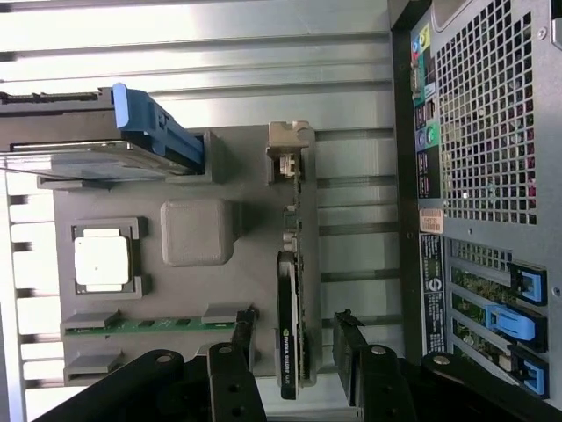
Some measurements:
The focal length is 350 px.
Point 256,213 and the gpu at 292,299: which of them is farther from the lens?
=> point 256,213
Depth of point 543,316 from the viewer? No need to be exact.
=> 15 cm
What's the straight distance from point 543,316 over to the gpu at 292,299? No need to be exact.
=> 12 cm
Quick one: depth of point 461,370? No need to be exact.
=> 9 cm
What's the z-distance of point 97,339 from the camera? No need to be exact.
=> 28 cm
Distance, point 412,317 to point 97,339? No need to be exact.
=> 26 cm
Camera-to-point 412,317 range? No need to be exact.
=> 28 cm
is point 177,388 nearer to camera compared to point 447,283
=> yes
